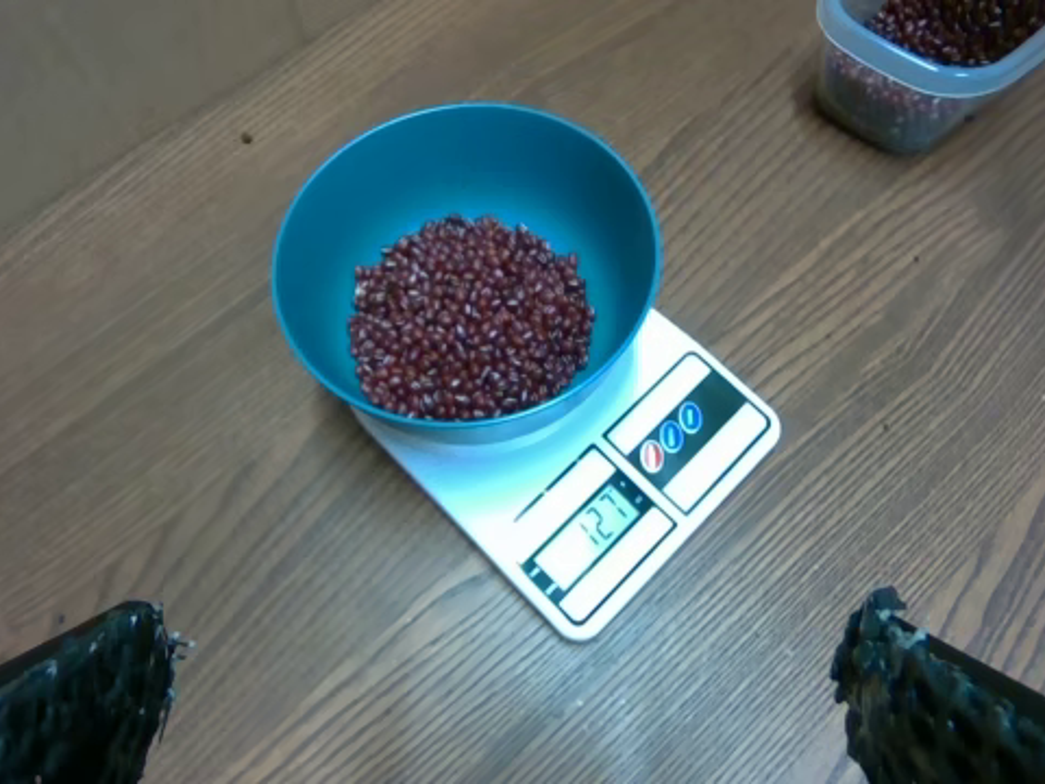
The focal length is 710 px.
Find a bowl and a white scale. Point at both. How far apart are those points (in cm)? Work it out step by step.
Bowl: pixel (471, 160), depth ≈ 35.9 cm
White scale: pixel (578, 499), depth ≈ 33.6 cm
Gap in the image plane ≈ 17.7 cm
Depth gap = 35.9 − 33.6 = 2.3 cm
Distance = √(gap in the image plane² + depth gap²) = √(17.7² + 2.3²) = 17.8 cm
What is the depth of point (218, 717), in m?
0.32
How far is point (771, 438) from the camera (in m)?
0.35
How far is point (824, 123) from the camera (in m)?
0.45
